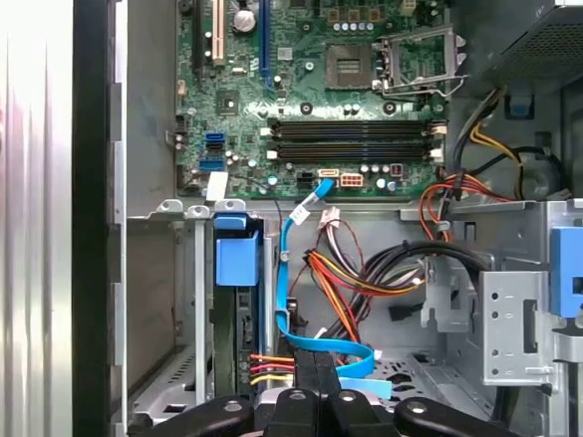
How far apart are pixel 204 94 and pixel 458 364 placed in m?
0.326

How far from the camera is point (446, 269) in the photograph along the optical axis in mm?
313

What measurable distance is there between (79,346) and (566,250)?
0.257 meters

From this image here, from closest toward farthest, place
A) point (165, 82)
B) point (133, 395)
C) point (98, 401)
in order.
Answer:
point (98, 401), point (133, 395), point (165, 82)

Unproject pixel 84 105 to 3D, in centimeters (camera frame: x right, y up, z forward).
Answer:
(-11.0, 6.0, 20.6)

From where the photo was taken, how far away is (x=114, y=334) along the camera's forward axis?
0.687ft

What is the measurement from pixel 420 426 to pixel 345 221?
0.272 metres

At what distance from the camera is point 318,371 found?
14.4cm

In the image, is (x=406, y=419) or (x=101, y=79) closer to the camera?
(x=406, y=419)

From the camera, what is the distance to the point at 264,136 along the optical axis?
0.359 metres

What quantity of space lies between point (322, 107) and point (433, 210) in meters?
0.136

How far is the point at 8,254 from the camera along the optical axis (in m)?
0.383

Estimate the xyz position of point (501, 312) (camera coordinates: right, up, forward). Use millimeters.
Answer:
(112, -50, 210)

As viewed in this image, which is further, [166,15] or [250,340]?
[166,15]

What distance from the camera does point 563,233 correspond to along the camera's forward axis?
200 millimetres

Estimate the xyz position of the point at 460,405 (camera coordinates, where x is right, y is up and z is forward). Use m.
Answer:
(0.118, -0.130, 0.273)

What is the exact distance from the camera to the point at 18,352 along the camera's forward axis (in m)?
0.382

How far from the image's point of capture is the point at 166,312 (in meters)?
0.345

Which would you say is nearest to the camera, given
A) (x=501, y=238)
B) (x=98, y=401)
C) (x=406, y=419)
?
(x=406, y=419)

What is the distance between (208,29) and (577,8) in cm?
27.8

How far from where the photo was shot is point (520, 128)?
36.3cm

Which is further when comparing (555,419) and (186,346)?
(186,346)

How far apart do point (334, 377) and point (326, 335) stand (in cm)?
16.4
